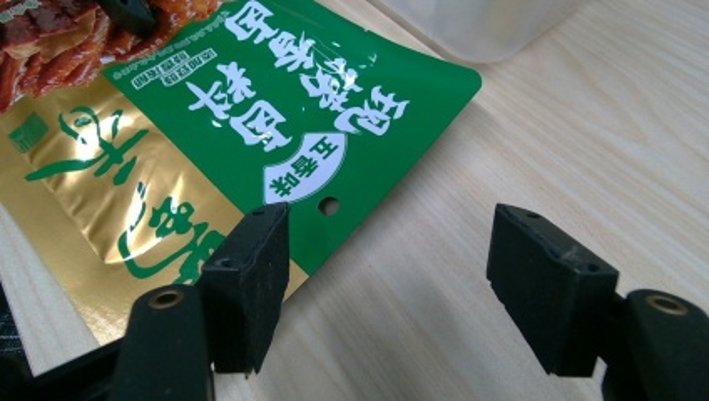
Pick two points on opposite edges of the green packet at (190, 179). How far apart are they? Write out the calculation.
True span ~ 17.9 cm
Edge pixels: (39, 252), (443, 60)
Span in the image = sqrt((443 - 39)**2 + (252 - 60)**2) = 447 px
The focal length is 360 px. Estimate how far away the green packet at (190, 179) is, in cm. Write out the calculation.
Depth = focal length * true span / span in the image = 360 * 17.9 / 447 = 14.4 cm
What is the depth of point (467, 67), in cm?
16.5
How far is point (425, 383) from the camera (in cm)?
11.4
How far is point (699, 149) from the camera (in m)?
0.16
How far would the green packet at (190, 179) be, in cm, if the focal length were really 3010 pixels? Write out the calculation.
Depth = focal length * true span / span in the image = 3010 * 17.9 / 447 = 120.5 cm
